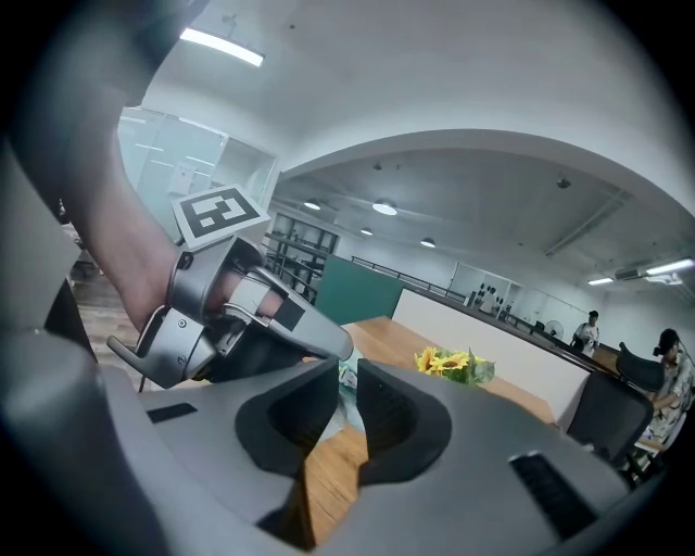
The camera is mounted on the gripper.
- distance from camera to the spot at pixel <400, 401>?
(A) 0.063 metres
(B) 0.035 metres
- (A) 0.063 metres
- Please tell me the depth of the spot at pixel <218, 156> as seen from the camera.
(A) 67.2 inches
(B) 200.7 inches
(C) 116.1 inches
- (A) 67.2 inches
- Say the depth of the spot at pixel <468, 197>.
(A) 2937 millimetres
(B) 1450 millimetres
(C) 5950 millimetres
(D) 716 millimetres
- (A) 2937 millimetres
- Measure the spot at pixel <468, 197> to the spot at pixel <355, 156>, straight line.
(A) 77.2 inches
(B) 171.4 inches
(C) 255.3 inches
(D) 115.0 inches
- (D) 115.0 inches
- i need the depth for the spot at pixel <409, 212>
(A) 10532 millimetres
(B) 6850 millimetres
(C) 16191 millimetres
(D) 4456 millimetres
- (D) 4456 millimetres
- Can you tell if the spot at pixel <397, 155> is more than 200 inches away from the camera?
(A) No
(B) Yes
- (A) No
